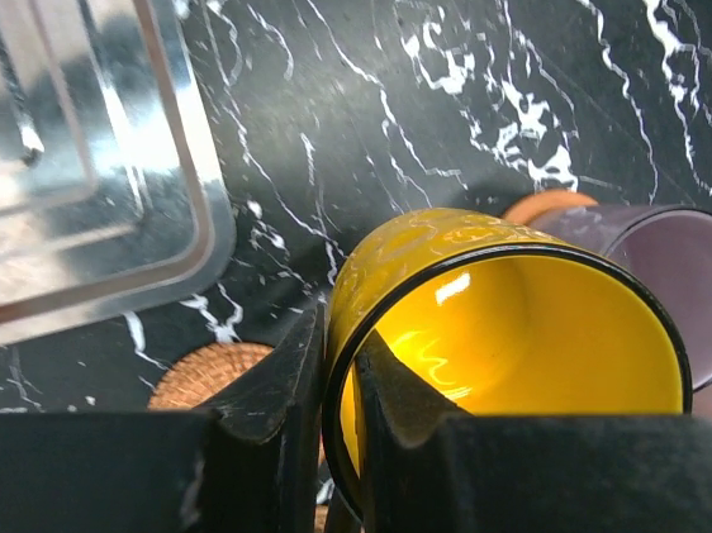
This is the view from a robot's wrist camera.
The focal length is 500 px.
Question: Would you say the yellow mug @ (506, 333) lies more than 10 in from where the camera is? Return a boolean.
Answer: false

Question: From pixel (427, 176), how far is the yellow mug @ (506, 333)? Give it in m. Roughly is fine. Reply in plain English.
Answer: Pixel (427, 176) and the yellow mug @ (506, 333) sit about 0.13 m from each other.

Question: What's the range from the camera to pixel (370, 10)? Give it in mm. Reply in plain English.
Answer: Pixel (370, 10) lies at roughly 264 mm from the camera.

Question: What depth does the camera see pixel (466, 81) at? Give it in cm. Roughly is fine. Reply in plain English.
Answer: The distance between the lens and pixel (466, 81) is 28 cm.

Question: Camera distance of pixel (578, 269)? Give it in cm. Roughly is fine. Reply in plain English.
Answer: In this image, the depth of pixel (578, 269) is roughly 13 cm.

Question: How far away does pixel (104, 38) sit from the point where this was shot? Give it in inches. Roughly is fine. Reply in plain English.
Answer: Pixel (104, 38) sits 10 in from the camera.

